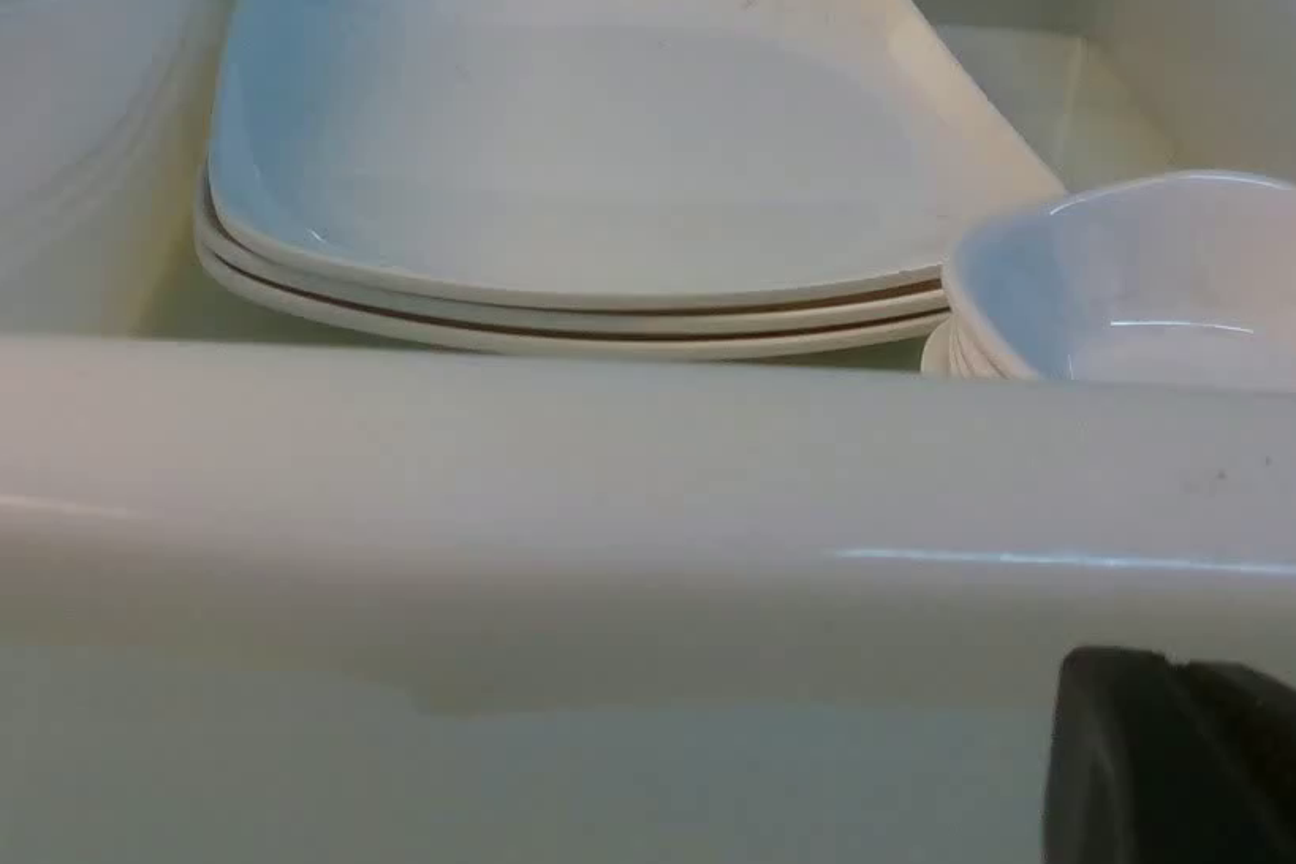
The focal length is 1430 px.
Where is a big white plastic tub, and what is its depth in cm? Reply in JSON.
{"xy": [214, 629], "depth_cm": 12.5}
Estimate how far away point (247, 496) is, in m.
0.123
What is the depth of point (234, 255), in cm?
35.1
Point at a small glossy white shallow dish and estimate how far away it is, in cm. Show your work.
Location: (565, 130)
Opposite edges: (216, 118), (1015, 131)
Size in pixels = sqrt((1015 - 216)**2 + (131 - 118)**2) = 799 px
Actual size ~ 23.5 cm
Depth = focal length * actual size / size in pixels = 1430 * 23.5 / 799 = 42.1 cm
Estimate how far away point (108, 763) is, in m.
0.159
